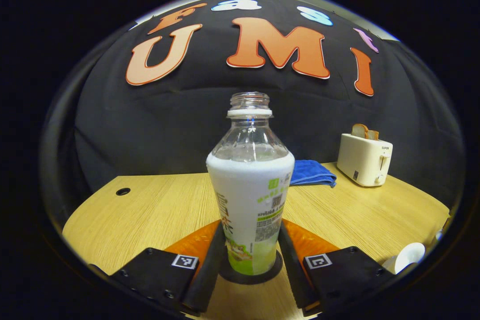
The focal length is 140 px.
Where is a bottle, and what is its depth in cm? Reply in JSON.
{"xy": [249, 162], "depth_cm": 8.5}
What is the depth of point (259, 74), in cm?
42.5
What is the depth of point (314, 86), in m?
0.456
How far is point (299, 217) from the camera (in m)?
0.280
